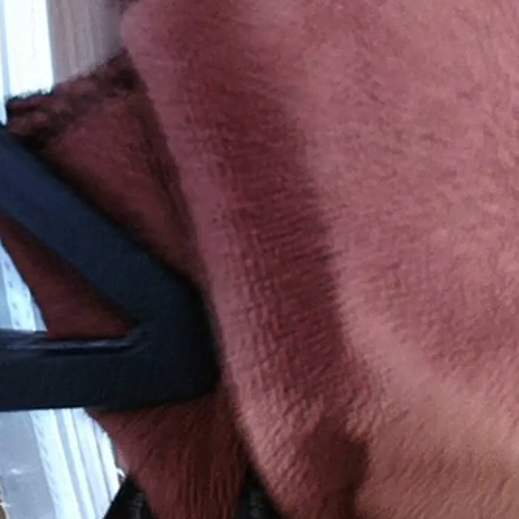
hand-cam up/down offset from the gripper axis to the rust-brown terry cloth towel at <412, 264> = Up by 2.1 inches.
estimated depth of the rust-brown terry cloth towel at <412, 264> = 2.6 inches.
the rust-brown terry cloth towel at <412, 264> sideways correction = Right by 1.2 inches.
